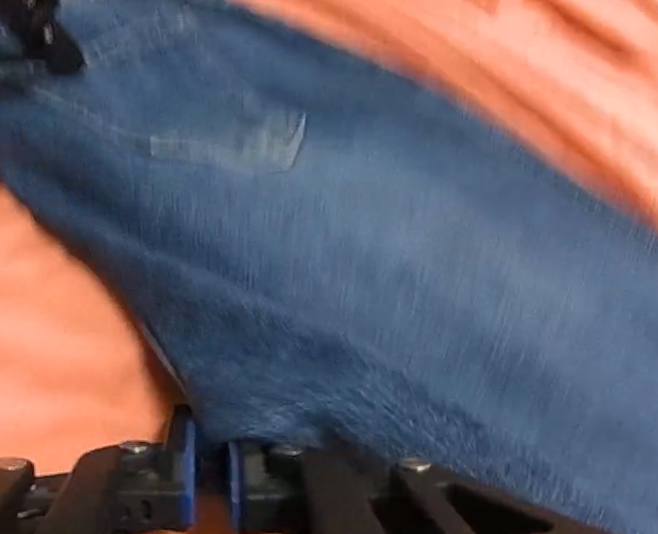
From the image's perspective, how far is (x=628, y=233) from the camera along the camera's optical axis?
31.7 cm

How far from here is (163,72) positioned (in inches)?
11.21

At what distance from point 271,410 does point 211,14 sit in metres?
0.310

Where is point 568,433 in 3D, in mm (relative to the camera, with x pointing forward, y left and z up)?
(177, -83, -54)

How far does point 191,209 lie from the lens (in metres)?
0.190

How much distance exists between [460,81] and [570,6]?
494 millimetres

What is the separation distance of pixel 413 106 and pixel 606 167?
0.154 m

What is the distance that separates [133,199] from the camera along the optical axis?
0.188m

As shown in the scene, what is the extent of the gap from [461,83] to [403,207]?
7.82 inches

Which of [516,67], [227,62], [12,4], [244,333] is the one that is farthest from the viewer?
[516,67]

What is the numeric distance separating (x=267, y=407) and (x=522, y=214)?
0.212 metres

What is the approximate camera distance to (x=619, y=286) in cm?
27.1

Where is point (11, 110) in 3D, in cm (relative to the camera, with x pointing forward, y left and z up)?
(21.2, 13.4, 7.0)

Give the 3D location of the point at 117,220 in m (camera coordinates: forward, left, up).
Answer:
(0.187, 0.072, 0.017)

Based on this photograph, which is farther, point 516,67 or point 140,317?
point 516,67

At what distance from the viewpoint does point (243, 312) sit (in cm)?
16.3

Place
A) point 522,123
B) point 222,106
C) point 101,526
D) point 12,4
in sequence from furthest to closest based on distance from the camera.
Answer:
point 522,123 > point 222,106 > point 12,4 > point 101,526

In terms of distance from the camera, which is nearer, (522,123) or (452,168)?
(452,168)

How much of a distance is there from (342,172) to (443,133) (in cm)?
10.3

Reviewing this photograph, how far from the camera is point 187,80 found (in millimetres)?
289

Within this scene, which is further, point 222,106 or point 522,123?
point 522,123

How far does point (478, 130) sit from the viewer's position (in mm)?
348

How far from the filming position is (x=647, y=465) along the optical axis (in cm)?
17.7
